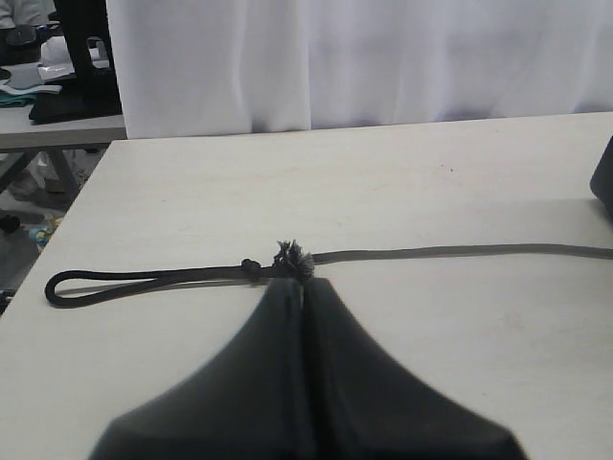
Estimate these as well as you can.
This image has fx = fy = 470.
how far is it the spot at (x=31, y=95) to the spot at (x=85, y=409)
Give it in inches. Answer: approximately 28.7 inches
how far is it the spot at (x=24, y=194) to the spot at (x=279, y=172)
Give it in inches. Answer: approximately 66.5 inches
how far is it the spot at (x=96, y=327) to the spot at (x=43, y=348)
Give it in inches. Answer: approximately 1.5 inches
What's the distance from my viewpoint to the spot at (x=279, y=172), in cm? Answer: approximately 57.8 centimetres
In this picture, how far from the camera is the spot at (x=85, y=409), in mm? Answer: approximately 309 millimetres
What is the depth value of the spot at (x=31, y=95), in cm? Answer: approximately 85.5 centimetres
